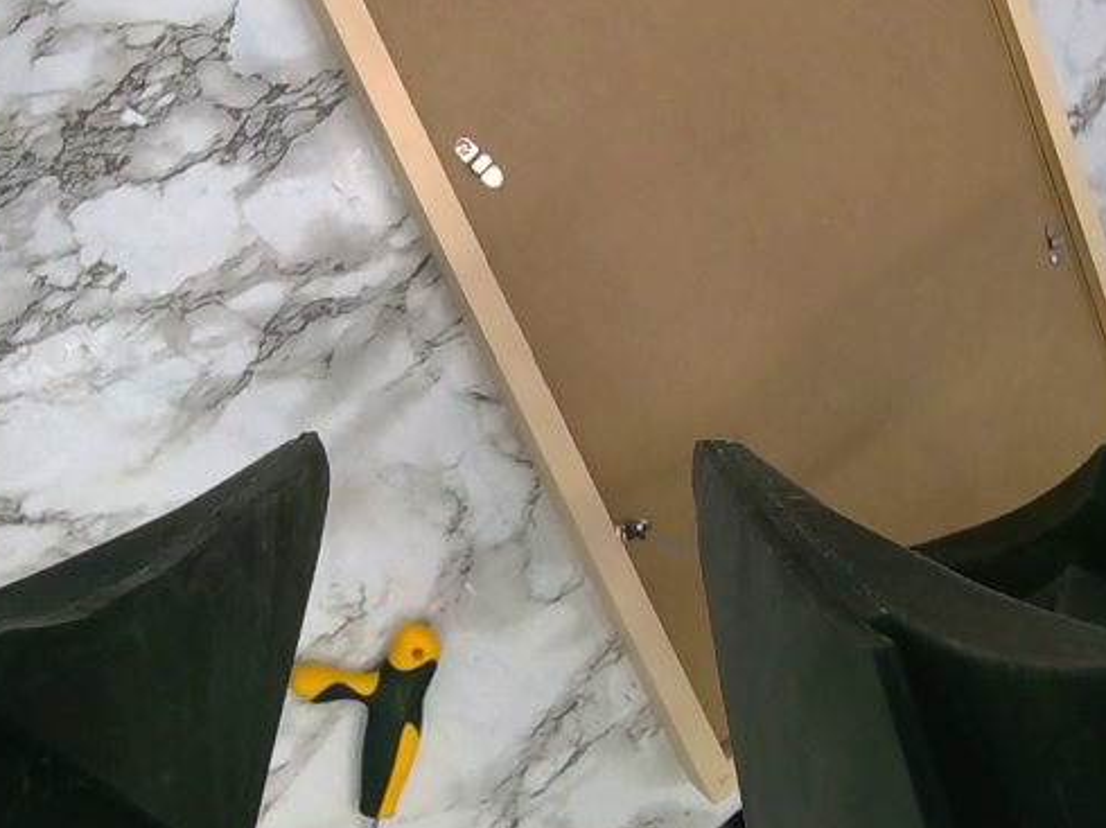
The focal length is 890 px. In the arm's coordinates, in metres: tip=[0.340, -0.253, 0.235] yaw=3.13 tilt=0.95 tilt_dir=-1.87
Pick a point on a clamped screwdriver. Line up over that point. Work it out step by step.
Clamped screwdriver: pixel (396, 691)
Going straight down, the gripper lands at: (336, 409)
Gap right in the image ≈ 0.022 m
Gap up in the image ≈ -0.111 m
Image right, in the arm's axes = (cos(yaw), sin(yaw)) = (cos(3.13), sin(3.13)) = (-1.000, 0.012)
Image up, in the arm's axes = (-sin(yaw), cos(yaw)) = (-0.012, -1.000)
Move = gap right · image right + gap up · image up = 0.022 · (-1.000, 0.012) + (-0.111) · (-0.012, -1.000) = (-0.021, 0.111) m
New position = tip + move = (0.340, -0.253) + (-0.021, 0.111) = (0.319, -0.142) m
Distance to move = √((-0.021)² + 0.111²) = 0.113 m
Already lined up (within 0.02 m)? 0.113 ≥ 0.02, so no
